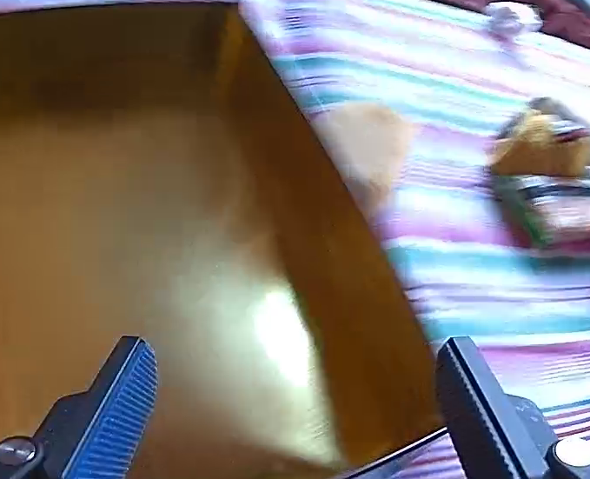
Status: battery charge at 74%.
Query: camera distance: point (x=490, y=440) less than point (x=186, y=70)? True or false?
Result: True.
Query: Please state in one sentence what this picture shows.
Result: A slightly blurred view from above shows an open, gold-coloured container resting on a striped, multicoloured cloth, with several other items beside it and gripper fingers at the lower edge.
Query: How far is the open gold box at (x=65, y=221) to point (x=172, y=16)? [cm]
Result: ~14 cm.
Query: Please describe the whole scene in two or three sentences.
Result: A large, empty container with a shiny, golden-brown interior fills the left side of the view, and a bright reflection is visible inside it. To its right, a cloth with pink, purple, white and teal stripes holds a tan item and some blurred packaged-looking items. Two dark gripper fingers extend into the view from the bottom corners.
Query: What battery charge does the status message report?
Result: 74%
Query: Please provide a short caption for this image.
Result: Empty golden container on striped cloth
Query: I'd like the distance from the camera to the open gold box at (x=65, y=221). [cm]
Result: ~26 cm.
